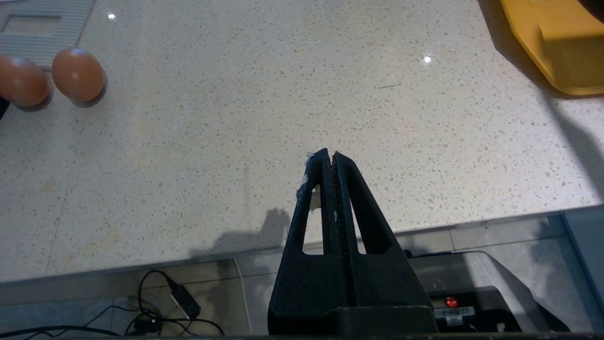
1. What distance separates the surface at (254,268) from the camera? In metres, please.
About 1.109 metres
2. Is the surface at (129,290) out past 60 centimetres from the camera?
Yes
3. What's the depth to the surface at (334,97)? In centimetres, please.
About 32.8 centimetres
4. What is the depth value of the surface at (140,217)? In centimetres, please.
About 29.8 centimetres
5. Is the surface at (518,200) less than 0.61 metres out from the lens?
Yes
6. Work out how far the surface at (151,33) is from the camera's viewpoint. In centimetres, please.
About 36.9 centimetres
